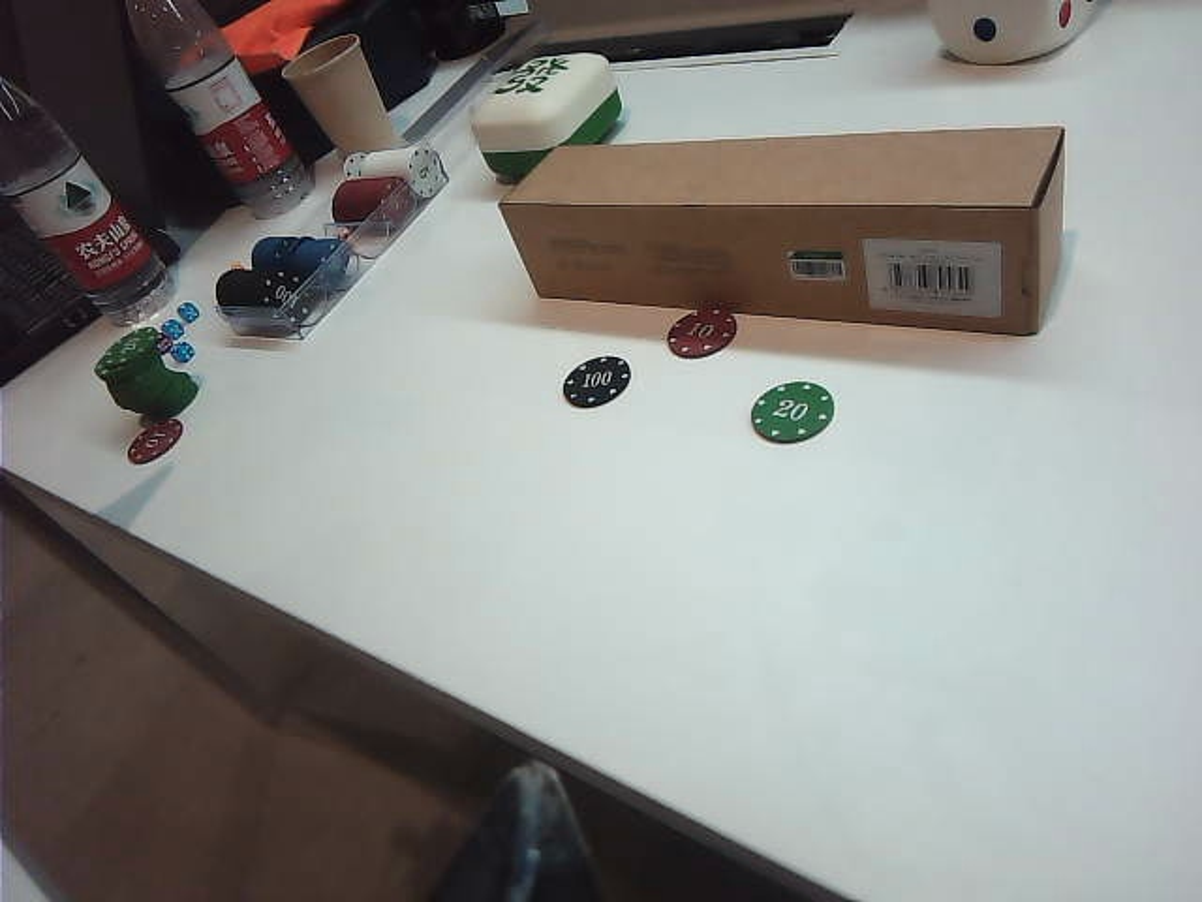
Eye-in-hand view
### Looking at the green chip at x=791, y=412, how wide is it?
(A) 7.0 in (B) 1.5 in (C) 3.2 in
B

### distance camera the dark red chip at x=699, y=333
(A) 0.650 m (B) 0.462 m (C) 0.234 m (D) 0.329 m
B

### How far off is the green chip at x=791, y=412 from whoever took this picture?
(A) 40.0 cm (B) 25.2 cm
A

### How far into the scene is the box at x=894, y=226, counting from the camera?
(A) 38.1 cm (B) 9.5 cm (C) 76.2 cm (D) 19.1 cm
A

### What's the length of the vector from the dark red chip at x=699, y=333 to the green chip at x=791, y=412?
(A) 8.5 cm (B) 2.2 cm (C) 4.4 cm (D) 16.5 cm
A

